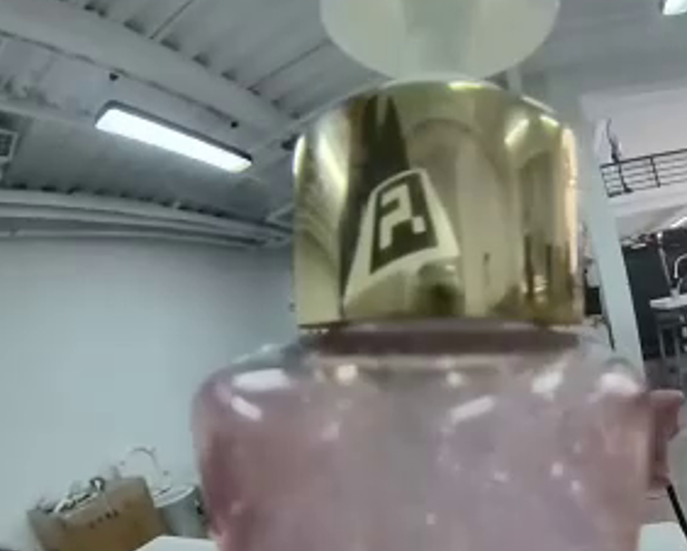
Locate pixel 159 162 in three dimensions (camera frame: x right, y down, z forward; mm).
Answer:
(-1550, -979, 3232)

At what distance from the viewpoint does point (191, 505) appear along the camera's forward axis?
234.1 cm

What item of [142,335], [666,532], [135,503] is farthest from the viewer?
[142,335]

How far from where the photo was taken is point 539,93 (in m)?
2.86

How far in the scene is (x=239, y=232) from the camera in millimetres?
4275

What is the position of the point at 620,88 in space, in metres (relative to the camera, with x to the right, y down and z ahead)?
(2.128, -1.755, 2.537)

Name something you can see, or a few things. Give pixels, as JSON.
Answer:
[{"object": "pink glass bottle", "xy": [415, 525]}]

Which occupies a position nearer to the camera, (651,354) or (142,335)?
(651,354)

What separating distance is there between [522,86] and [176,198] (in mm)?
3354

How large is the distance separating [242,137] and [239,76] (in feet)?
2.17

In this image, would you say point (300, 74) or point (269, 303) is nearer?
point (300, 74)

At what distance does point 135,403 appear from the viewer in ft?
9.99

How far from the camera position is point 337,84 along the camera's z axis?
287.6 centimetres

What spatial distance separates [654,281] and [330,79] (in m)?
3.05

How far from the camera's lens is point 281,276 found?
5.18 meters

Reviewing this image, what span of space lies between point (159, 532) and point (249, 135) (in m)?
2.90

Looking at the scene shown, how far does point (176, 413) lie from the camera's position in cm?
329.8

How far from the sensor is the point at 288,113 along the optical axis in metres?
3.10
